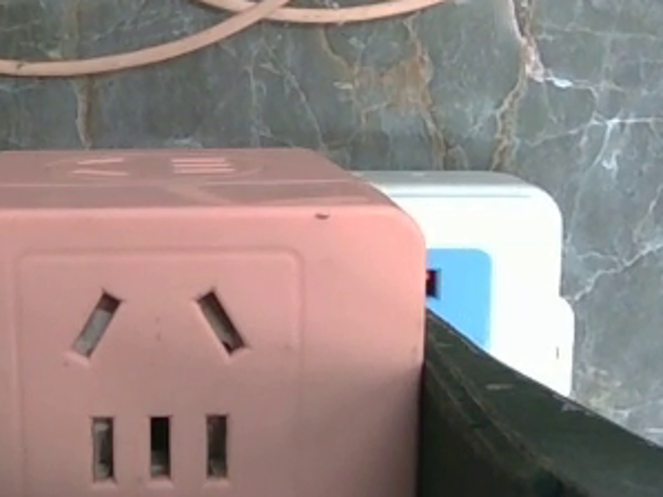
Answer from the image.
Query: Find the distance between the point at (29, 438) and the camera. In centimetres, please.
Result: 10.2 cm
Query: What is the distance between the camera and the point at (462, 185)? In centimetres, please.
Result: 19.0 cm
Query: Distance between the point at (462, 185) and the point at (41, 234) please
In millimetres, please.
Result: 108 mm
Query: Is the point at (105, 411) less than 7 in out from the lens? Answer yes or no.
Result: yes
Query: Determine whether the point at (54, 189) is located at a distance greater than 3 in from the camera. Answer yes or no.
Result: yes
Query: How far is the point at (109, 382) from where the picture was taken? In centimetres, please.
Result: 10.3 cm
